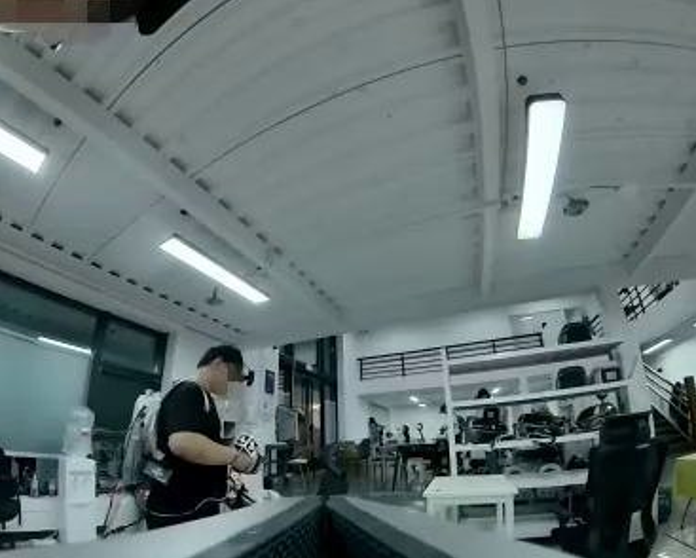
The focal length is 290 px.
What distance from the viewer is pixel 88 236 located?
2380mm

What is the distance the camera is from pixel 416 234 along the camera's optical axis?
2843mm

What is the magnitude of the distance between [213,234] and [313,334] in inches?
88.50

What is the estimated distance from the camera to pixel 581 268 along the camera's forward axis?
10.612ft

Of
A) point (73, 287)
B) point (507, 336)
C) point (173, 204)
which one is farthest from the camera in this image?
point (507, 336)

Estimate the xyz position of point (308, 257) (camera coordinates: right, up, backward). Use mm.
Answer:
(-422, 241, -3116)

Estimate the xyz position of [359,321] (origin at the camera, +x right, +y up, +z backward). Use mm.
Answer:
(171, -616, -4196)

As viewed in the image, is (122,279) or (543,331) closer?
(122,279)

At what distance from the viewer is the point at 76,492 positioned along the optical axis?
1445mm

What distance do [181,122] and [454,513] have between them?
3960 millimetres

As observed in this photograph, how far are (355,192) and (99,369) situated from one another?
372.5 cm

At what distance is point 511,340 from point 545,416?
520.7 cm

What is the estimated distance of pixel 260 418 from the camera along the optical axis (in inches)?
173.08

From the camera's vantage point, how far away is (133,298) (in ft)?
10.637

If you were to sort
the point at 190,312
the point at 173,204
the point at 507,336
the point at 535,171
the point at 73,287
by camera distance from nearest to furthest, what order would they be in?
the point at 535,171 < the point at 173,204 < the point at 73,287 < the point at 190,312 < the point at 507,336

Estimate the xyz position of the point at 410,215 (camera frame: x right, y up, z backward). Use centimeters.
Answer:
(55.6, 57.7, -262.6)

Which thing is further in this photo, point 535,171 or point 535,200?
point 535,200

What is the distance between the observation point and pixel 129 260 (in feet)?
9.270

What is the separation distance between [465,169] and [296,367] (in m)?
4.531

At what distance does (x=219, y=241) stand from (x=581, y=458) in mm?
4791

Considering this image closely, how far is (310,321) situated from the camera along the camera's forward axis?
173.80 inches

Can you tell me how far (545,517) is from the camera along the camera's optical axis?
197.4 cm
